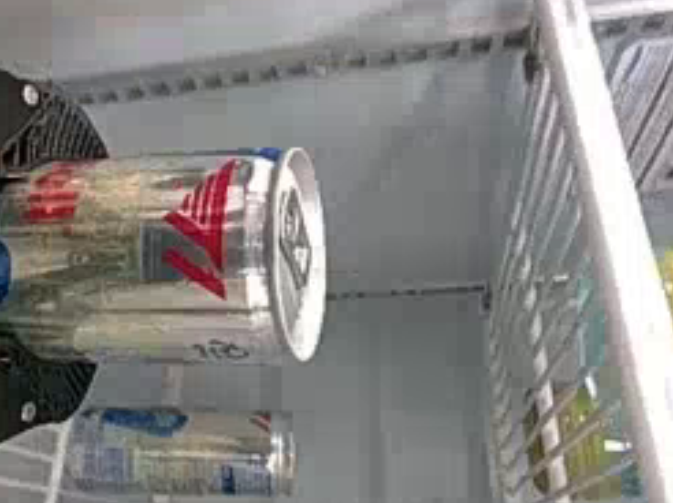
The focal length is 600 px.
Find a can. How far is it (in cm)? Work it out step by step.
Location: (173, 452)
Endpoints: (70, 449), (294, 454)
Span in the image = sqrt((294 - 70)^2 + (454 - 449)^2) = 224 px
Real span ≈ 13.5 cm
Distance = focal length * real span / span in the image = 600 * 13.5 / 224 = 36.2 cm
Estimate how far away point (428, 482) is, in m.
0.48
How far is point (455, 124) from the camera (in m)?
0.32
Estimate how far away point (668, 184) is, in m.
0.36
